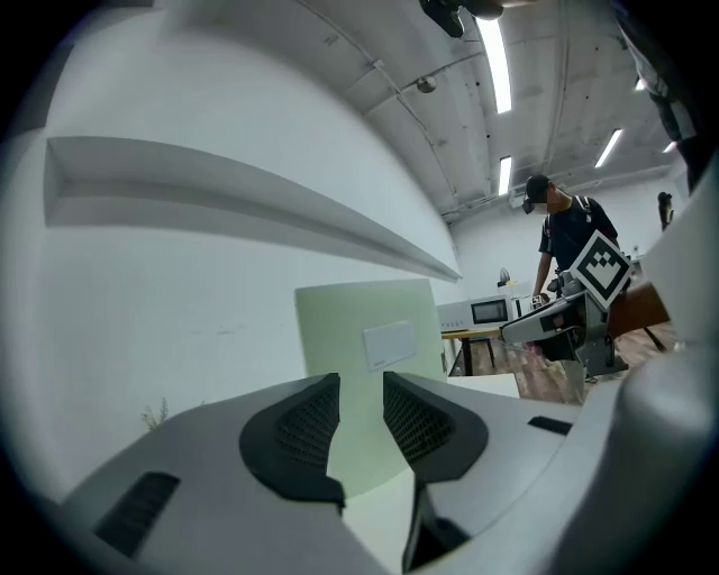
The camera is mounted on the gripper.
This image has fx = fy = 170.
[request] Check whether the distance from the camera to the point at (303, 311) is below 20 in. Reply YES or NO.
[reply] YES
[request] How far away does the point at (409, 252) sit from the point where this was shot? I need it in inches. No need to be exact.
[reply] about 57 in
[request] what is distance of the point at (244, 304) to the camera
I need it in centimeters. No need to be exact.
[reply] about 44 cm
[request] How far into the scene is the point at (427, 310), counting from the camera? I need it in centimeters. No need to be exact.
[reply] about 29 cm
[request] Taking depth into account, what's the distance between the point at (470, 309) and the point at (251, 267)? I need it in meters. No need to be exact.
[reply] about 1.46 m
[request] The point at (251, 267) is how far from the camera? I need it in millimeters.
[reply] about 479 mm
